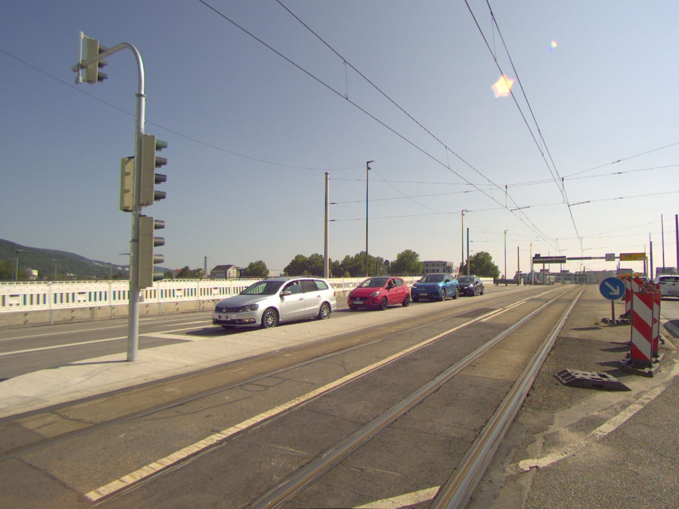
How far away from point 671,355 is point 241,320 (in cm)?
933

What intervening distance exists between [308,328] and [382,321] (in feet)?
8.25

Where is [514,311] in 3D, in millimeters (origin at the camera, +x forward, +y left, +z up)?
(14202, -5980, -1891)

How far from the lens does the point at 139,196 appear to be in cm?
696

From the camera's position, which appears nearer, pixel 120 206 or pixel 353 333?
pixel 120 206

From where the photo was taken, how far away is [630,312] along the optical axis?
6.64m

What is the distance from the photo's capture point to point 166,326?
1296 centimetres

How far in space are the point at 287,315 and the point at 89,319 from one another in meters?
8.98

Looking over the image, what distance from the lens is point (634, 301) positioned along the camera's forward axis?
6.59 m

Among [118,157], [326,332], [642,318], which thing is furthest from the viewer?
[326,332]

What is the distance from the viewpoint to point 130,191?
7026 mm

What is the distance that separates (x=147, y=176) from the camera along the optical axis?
697 centimetres

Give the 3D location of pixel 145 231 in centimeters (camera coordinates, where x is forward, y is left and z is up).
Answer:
(697, 321, 36)

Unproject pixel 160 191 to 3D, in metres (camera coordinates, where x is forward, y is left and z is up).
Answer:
(7.17, 3.06, 1.04)

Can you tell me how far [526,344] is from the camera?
8175mm

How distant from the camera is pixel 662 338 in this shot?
891 centimetres

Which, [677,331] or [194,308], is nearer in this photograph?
[677,331]

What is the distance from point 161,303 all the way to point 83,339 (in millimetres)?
8587

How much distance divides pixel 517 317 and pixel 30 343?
43.3 ft

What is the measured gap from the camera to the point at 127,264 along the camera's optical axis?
6918 mm

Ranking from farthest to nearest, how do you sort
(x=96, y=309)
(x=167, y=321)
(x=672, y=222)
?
(x=672, y=222), (x=96, y=309), (x=167, y=321)

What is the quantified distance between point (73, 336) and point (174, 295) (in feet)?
28.5

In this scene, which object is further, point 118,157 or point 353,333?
point 353,333
